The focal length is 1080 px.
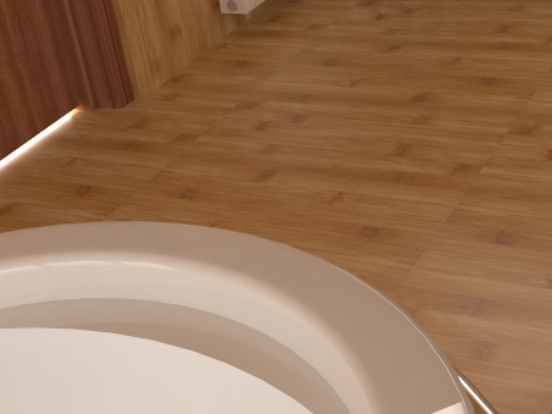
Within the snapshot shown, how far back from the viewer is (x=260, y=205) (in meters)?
2.66

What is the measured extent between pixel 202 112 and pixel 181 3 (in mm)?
476

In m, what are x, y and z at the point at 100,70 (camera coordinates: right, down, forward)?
(-0.53, -0.41, 3.26)

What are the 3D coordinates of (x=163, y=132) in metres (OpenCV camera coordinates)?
(-0.33, -0.22, 3.12)

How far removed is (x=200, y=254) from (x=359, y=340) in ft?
0.80

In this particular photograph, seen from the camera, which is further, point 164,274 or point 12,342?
point 12,342

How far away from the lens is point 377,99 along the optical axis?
10.1 feet

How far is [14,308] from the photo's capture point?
1239 millimetres

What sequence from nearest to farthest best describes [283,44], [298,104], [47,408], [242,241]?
[242,241] → [47,408] → [298,104] → [283,44]

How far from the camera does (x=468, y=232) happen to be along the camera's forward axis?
2.41m

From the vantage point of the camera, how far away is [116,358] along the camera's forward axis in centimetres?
126

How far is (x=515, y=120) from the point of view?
9.33 feet

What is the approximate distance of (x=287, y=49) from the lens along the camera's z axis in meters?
3.53

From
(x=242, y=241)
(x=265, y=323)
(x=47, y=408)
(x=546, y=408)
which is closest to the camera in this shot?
(x=265, y=323)

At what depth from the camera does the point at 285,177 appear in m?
2.77

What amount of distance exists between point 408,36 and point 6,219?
1.43m

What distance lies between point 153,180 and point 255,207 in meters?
0.35

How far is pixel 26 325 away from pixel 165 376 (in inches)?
6.6

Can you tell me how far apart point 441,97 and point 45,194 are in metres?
1.12

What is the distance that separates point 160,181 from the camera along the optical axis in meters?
2.85

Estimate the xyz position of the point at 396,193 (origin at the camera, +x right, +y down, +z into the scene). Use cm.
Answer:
(29, -3, 261)

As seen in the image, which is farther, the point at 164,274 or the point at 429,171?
the point at 429,171

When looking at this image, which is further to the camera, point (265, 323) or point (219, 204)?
point (219, 204)
